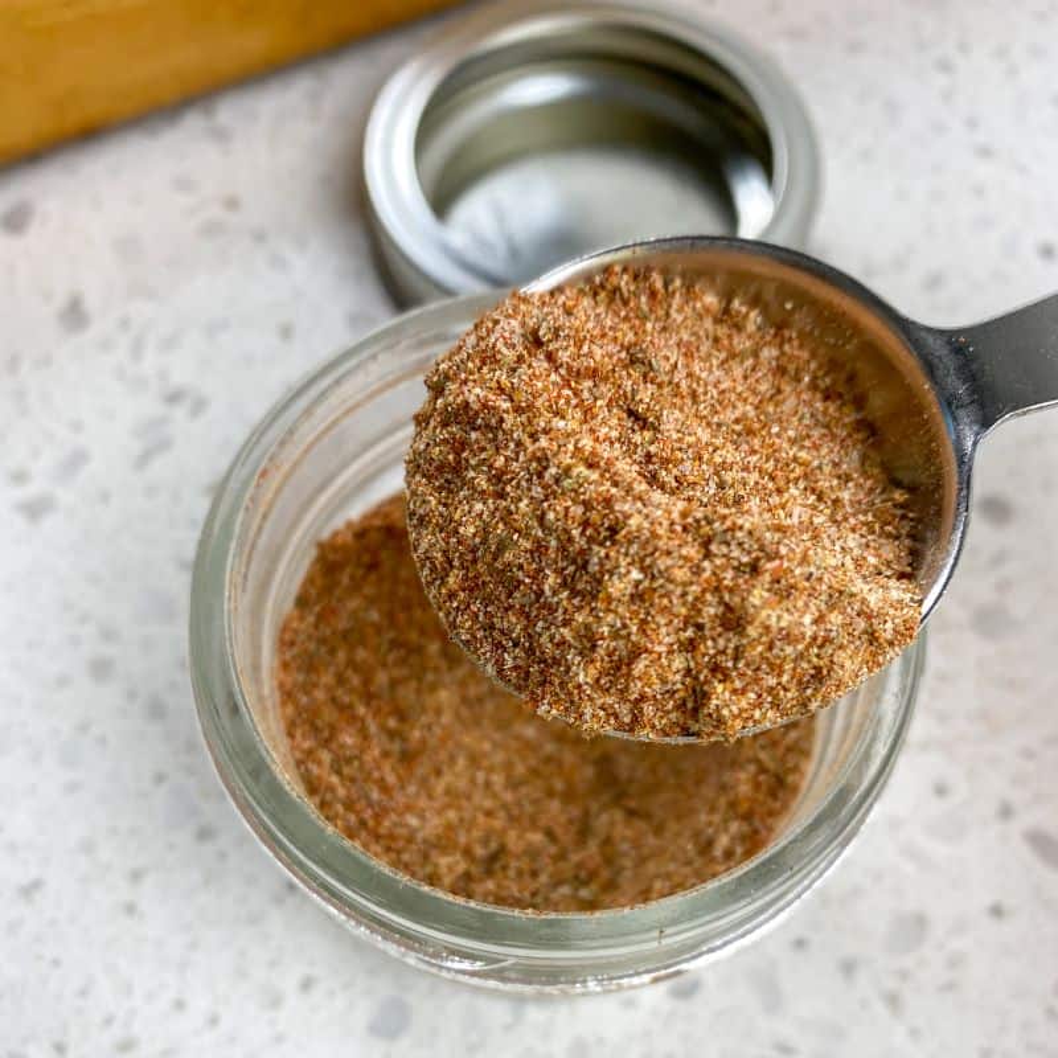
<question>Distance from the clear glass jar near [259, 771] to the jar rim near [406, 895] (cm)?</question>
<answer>1.9 cm.</answer>
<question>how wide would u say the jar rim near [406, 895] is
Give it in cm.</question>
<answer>6.1 cm.</answer>
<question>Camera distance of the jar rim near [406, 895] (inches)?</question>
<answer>7.0 in.</answer>
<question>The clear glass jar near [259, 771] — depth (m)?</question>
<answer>0.185 m.</answer>
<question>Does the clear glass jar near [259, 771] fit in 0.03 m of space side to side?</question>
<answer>No.</answer>
